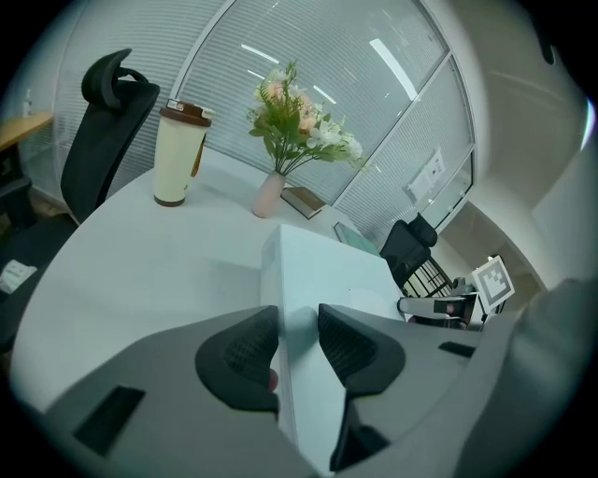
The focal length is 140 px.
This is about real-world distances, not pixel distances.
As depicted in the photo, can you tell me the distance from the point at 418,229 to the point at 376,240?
489 mm

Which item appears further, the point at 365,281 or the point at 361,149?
the point at 361,149

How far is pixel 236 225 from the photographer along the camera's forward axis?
309 millimetres

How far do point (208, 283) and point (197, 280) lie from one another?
17 mm

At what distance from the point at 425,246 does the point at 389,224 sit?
42.2 cm

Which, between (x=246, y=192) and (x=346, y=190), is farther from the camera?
(x=346, y=190)

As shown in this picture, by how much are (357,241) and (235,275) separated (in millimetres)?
536

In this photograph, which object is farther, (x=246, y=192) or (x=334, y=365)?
(x=246, y=192)

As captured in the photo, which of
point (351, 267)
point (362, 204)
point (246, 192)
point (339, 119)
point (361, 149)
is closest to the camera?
point (351, 267)

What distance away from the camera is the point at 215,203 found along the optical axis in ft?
1.043

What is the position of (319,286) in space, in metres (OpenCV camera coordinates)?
(0.019, 0.046, 0.126)

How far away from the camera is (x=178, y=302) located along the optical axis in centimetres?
13.9

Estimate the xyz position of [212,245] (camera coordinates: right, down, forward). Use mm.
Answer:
(-155, 17, 234)

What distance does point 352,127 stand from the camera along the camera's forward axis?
26.07 inches

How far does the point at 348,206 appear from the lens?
1.049 metres

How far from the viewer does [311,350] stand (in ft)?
0.310

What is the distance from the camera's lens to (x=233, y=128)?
558mm

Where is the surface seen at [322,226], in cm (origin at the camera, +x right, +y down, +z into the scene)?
(10.6, -4.1, 60.2)

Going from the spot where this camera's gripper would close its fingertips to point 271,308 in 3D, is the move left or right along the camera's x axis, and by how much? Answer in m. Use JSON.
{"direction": "left", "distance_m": 0.027}

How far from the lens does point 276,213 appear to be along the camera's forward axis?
45.4 centimetres

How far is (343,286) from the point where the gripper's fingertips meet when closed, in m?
0.049

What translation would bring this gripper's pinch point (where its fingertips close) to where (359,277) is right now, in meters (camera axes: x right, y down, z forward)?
(0.065, -0.004, 0.047)

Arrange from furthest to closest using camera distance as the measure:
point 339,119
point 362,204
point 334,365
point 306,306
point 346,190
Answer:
point 362,204 > point 346,190 > point 339,119 > point 306,306 > point 334,365

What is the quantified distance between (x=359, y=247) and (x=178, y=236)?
58.8 centimetres

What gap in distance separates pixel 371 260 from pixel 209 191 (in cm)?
40.8

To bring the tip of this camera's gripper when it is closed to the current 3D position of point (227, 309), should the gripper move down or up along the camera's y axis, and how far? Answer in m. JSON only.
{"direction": "down", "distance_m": 0.049}

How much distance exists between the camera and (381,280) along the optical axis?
0.187 meters
